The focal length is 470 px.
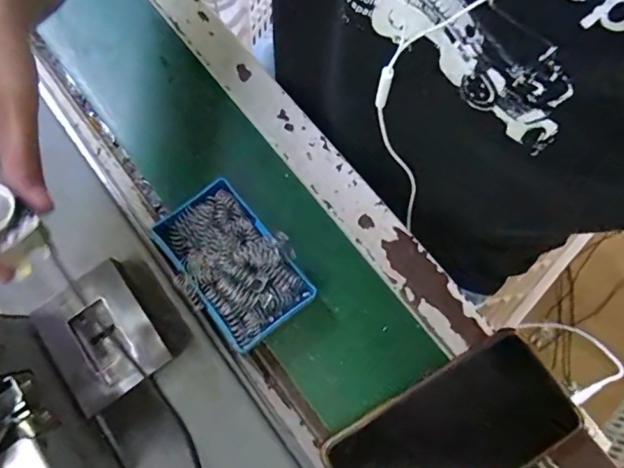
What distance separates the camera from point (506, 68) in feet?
0.850

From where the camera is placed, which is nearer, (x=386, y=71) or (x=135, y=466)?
(x=386, y=71)

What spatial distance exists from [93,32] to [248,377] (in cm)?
32.5

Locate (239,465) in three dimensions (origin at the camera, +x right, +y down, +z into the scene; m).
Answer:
(-0.051, 0.158, 0.325)

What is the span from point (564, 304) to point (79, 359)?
102.8 centimetres

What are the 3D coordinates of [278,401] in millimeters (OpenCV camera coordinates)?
(-26, 121, 346)

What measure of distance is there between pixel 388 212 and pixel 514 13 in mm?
176

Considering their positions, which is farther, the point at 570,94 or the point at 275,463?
the point at 275,463

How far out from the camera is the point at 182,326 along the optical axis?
31.9cm

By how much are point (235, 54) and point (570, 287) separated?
37.17 inches

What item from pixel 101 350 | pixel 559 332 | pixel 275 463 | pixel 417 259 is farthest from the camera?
pixel 559 332

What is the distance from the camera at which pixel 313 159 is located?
1.280 feet

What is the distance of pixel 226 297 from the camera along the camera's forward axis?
32.7 cm

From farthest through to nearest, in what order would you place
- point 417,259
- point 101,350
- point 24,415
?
point 417,259, point 101,350, point 24,415

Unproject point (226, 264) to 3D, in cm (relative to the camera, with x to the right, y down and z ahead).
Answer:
(-6.2, 2.1, 33.0)

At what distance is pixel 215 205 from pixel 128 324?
4.20 inches

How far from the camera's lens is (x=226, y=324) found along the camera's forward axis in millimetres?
326

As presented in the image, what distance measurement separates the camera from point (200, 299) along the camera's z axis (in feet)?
1.076

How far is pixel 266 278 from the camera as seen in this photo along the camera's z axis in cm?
33.8

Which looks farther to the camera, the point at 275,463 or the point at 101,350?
the point at 275,463

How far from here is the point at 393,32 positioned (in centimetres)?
30.0

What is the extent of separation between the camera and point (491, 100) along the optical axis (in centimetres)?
28.6

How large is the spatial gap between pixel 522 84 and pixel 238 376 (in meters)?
0.253
